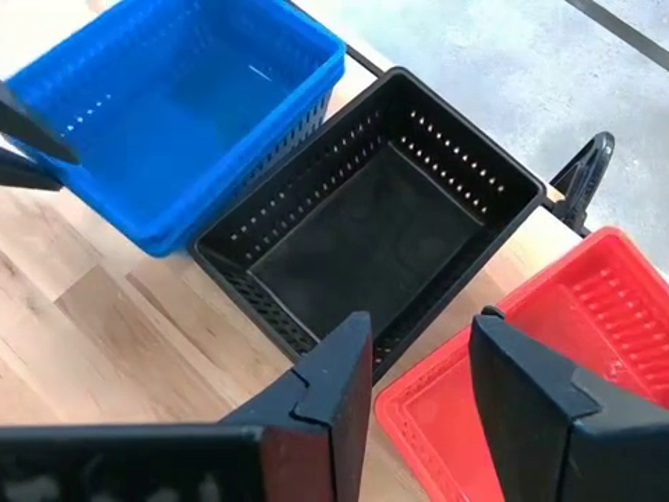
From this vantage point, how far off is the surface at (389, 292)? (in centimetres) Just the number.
31.3

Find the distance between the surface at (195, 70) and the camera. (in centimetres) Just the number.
35.6

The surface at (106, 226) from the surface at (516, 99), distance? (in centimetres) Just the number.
140.0

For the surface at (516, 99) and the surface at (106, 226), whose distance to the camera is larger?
surface at (516, 99)

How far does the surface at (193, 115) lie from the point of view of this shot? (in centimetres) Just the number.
34.7

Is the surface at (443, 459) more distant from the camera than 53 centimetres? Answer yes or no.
No.

